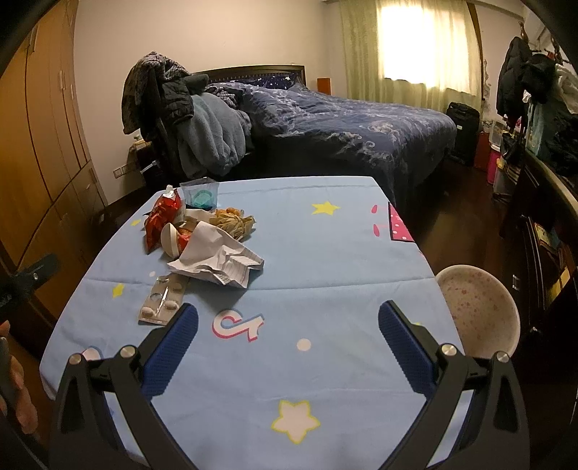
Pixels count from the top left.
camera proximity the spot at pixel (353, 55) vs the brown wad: The brown wad.
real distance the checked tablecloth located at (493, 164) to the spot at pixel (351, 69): Not in frame.
